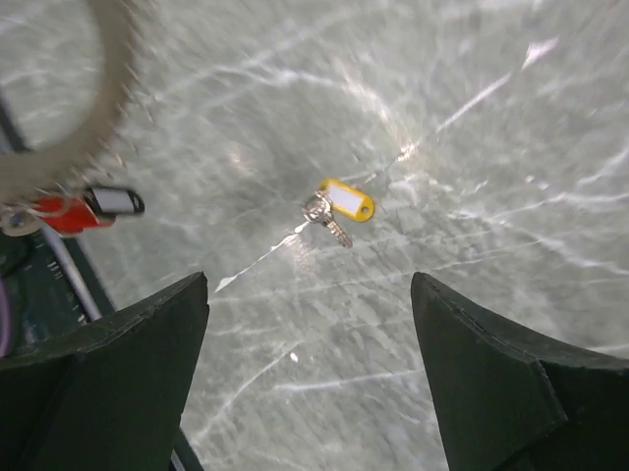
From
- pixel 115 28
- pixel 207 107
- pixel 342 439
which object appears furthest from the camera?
pixel 207 107

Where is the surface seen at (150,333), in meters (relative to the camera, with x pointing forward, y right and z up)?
(0.100, -0.044, -0.026)

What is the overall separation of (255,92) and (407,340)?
0.24 meters

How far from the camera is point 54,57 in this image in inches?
15.52

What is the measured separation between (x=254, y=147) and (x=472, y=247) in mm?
195

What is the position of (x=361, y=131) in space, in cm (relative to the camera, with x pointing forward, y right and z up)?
(30.7, 3.1, 8.1)

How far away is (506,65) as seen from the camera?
27.8 centimetres

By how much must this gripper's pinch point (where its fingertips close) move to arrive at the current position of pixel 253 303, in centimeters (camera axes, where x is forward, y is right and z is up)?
(18.2, -5.4, -4.2)

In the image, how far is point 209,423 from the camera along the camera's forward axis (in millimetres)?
343

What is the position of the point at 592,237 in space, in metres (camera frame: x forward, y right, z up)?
(0.263, 0.186, -0.003)

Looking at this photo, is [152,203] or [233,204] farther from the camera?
[152,203]

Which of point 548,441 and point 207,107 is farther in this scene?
point 207,107

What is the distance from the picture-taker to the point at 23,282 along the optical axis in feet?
1.31

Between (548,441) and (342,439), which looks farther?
(342,439)

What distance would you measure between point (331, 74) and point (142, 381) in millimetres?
279

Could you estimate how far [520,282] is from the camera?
27.5 cm

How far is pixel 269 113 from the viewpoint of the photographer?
0.33 meters

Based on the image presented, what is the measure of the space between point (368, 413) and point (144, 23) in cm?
40.4

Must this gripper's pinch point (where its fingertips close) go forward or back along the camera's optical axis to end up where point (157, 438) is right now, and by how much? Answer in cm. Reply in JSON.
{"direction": "back", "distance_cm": 4.6}

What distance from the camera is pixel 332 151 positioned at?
1.027 feet

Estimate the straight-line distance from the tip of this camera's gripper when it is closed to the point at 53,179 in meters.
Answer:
0.13

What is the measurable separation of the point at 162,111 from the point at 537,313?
35.6 centimetres

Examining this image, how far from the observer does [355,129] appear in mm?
308

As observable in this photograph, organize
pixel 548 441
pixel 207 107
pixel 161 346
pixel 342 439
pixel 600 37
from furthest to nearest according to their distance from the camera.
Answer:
pixel 207 107
pixel 342 439
pixel 600 37
pixel 161 346
pixel 548 441

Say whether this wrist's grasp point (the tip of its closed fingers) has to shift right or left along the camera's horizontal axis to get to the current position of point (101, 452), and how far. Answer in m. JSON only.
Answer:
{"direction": "left", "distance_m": 0.040}

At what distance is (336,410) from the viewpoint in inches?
12.26

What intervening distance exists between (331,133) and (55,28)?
0.32m
